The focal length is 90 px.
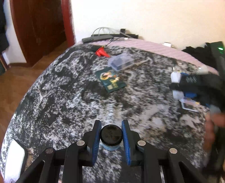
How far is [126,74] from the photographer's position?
266 millimetres

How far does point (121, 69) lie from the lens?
0.897ft

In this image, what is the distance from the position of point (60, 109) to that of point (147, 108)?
0.209m

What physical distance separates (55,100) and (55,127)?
7.8 centimetres

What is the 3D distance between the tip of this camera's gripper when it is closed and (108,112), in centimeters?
7.0

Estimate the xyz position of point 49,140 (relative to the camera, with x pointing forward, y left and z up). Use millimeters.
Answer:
(148, 132, -102)

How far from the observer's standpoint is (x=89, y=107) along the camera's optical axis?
0.678ft

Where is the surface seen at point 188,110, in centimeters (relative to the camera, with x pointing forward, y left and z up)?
(18.4, -21.5, -4.5)

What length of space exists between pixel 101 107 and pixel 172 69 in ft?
0.932

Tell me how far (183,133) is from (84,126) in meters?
0.232

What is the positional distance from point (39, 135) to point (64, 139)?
75mm

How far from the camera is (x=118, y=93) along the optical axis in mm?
229

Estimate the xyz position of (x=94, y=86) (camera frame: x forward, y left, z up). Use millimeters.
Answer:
(247, 45, 21)

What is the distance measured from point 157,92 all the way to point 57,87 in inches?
11.42

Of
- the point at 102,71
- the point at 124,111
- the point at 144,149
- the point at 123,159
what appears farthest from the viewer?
the point at 102,71

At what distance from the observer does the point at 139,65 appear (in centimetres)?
28.7

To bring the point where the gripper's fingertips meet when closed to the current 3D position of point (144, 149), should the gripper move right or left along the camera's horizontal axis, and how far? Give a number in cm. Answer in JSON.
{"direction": "right", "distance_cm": 2.8}

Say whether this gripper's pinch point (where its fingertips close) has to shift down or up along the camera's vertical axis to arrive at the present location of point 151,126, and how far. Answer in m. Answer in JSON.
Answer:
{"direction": "down", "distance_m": 0.036}

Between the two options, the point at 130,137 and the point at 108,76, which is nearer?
the point at 130,137

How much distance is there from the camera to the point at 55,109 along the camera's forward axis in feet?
0.655

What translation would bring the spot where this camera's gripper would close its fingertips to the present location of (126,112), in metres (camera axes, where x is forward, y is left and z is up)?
(0.069, -0.035, -0.006)

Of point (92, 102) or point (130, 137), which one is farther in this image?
point (92, 102)

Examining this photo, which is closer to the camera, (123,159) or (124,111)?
(123,159)

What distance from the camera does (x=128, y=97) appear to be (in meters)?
0.223

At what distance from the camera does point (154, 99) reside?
21.5cm

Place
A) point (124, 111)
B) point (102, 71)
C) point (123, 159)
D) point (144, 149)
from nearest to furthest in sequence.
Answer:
point (144, 149), point (123, 159), point (124, 111), point (102, 71)

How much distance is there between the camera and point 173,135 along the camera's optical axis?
155 mm
